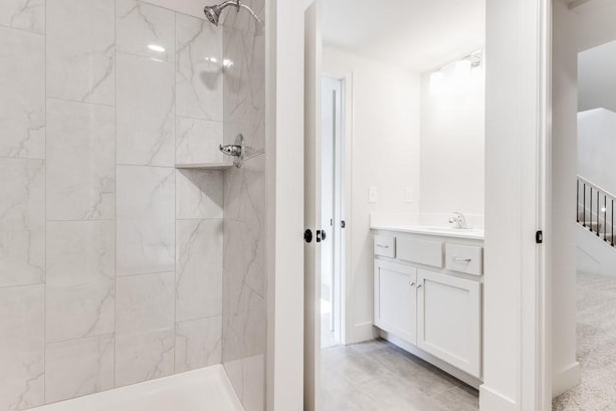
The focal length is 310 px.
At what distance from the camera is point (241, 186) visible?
4.80 ft

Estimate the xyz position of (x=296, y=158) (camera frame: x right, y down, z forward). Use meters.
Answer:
(-0.04, -0.16, 1.08)

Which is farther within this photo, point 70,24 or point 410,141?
point 410,141

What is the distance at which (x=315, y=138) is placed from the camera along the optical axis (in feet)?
3.72

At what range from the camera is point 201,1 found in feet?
5.82

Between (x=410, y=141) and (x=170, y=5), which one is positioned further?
(x=410, y=141)

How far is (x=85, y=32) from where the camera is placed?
1.48 metres

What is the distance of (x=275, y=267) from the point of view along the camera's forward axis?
1.05m

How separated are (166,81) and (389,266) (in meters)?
1.89

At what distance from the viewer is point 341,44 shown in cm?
235

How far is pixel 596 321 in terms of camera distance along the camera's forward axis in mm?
2871

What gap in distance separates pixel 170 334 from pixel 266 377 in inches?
32.7

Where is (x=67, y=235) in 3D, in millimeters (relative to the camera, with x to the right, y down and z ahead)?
(-1121, 141, 1443)

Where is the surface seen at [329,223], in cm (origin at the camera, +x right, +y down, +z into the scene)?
(22, 19, 327)

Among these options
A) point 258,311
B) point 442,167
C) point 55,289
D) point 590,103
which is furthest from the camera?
point 590,103

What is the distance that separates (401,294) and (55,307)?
199cm

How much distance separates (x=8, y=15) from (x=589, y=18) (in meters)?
2.85

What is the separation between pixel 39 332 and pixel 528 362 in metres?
2.18

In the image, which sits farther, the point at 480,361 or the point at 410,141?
the point at 410,141

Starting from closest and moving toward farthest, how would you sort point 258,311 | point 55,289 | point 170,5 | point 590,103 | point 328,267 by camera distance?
1. point 258,311
2. point 55,289
3. point 170,5
4. point 328,267
5. point 590,103

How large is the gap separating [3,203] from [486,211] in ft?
7.36

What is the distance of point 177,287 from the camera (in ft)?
5.58

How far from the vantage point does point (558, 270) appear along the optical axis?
1.66 m
